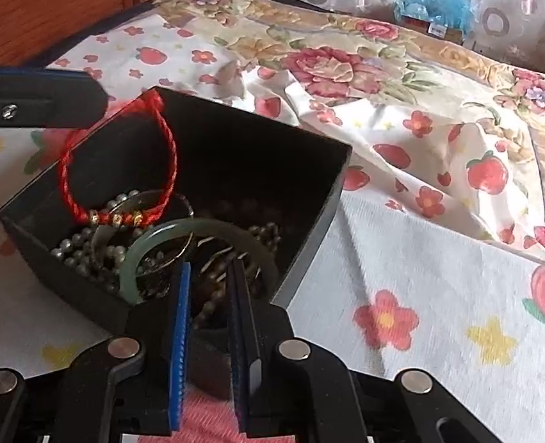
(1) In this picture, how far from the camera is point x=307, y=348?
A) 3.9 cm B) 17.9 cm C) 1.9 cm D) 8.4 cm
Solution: D
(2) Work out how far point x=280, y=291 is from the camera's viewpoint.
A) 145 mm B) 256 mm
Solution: A
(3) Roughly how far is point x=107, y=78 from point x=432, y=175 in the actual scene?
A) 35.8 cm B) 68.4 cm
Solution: B
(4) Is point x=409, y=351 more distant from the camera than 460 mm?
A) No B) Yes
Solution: A
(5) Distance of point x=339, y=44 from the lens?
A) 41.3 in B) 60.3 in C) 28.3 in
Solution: A
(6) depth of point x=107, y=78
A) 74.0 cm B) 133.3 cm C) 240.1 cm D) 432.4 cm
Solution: A
